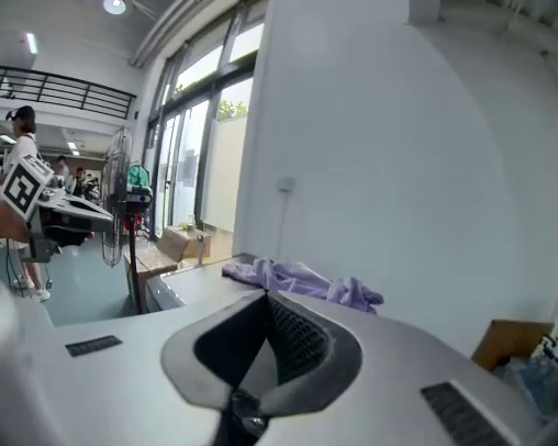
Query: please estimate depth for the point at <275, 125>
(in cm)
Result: 96.2 centimetres
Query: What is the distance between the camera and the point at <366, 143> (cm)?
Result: 72.4 centimetres
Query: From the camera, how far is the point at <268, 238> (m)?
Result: 1.049 metres
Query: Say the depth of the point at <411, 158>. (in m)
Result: 0.629 metres
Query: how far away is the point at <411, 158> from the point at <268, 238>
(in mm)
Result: 897 millimetres
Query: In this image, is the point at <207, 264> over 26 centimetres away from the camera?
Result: yes
